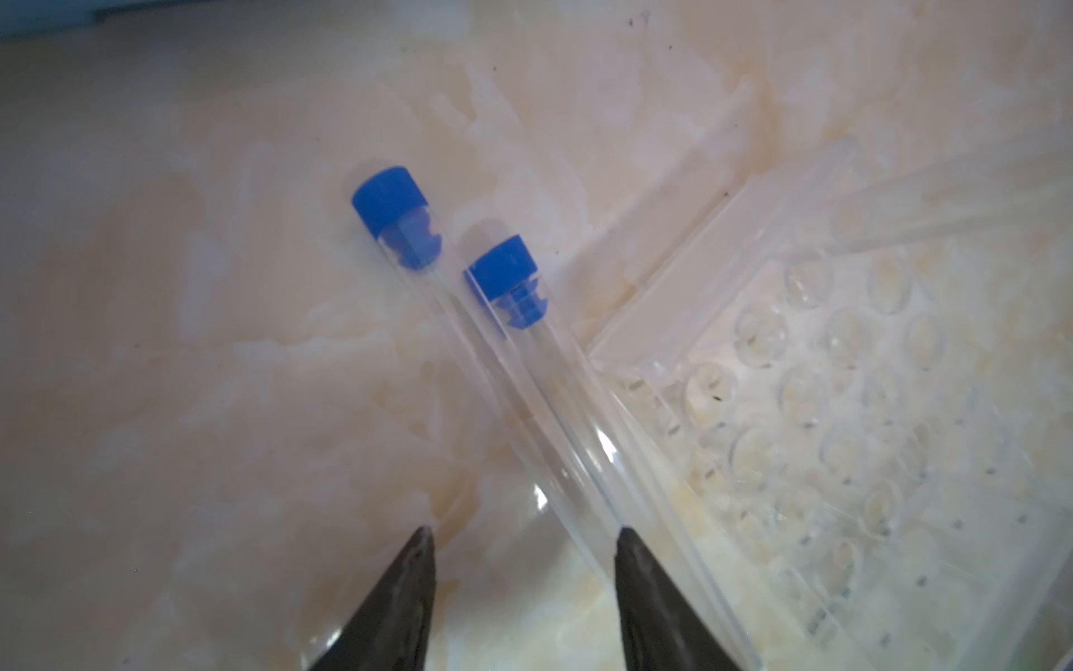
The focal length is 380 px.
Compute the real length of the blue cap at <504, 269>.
2 centimetres.
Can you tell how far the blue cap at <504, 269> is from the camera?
Approximately 10 centimetres.
